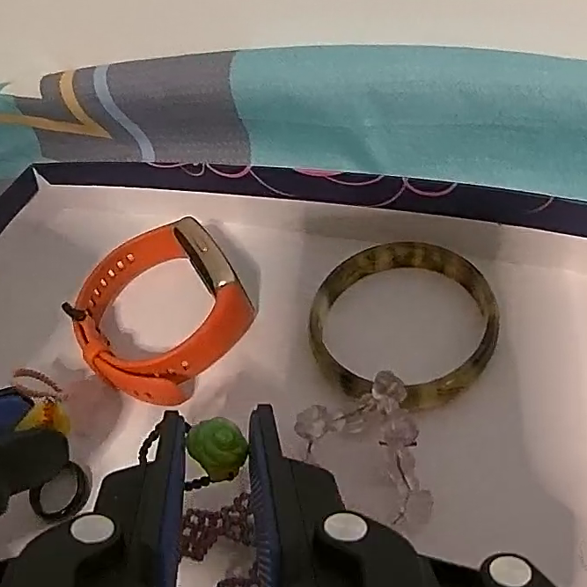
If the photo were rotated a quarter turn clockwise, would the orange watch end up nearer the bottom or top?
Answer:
top
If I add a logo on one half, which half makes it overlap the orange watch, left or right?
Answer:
left
